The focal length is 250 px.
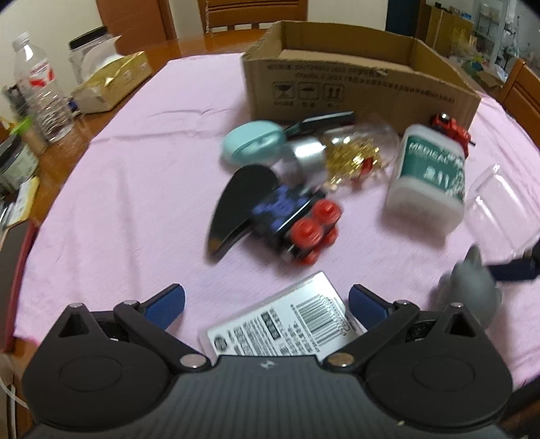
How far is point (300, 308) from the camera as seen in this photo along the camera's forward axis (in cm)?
15.3

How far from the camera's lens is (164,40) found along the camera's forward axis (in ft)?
5.205

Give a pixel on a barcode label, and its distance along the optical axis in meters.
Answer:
(284, 328), 0.147 meters

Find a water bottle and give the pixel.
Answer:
(37,91)

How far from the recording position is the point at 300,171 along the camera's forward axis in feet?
0.576

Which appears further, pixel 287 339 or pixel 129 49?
pixel 129 49

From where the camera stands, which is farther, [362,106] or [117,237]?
[362,106]

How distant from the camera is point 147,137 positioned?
0.866ft

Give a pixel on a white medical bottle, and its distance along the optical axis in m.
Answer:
(429, 182), 0.151 m

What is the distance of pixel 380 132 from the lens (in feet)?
0.604

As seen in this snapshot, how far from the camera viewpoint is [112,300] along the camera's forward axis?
0.523ft

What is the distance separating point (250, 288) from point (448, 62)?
0.368m

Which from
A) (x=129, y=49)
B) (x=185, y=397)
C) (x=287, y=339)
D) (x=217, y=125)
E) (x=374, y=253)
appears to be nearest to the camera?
(x=185, y=397)

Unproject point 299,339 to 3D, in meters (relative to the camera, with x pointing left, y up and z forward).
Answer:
(-0.020, -0.069, 0.143)

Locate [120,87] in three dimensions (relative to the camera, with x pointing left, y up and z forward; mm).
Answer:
(249, 238, 327)

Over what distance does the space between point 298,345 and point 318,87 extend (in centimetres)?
21.8

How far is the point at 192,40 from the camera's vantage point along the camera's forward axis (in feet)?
1.695

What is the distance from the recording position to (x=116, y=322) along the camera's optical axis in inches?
3.15

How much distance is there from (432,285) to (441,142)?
0.122 meters

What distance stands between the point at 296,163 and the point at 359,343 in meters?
0.138

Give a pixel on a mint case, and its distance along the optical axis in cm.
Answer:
(253, 144), 21.0 cm

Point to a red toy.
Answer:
(452, 130)

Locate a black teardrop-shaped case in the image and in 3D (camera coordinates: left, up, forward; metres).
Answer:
(236, 199), at (0.022, 0.020, 0.186)
